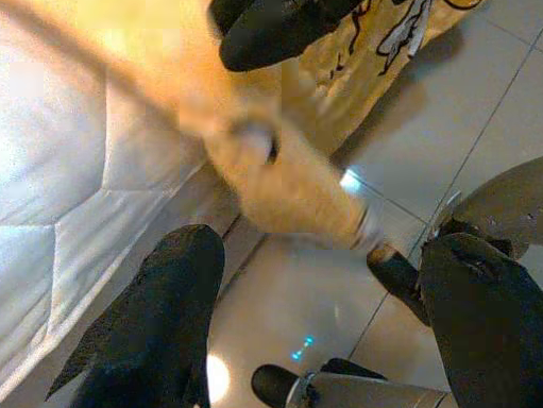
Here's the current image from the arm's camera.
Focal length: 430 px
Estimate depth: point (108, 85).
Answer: Roughly 26.2 cm from the viewpoint.
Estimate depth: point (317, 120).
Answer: Roughly 47.0 cm from the viewpoint.
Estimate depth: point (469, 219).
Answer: Roughly 48.3 cm from the viewpoint.
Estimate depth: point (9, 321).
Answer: Roughly 25.0 cm from the viewpoint.
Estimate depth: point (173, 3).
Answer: Roughly 20.8 cm from the viewpoint.
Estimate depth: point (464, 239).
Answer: Roughly 9.1 cm from the viewpoint.
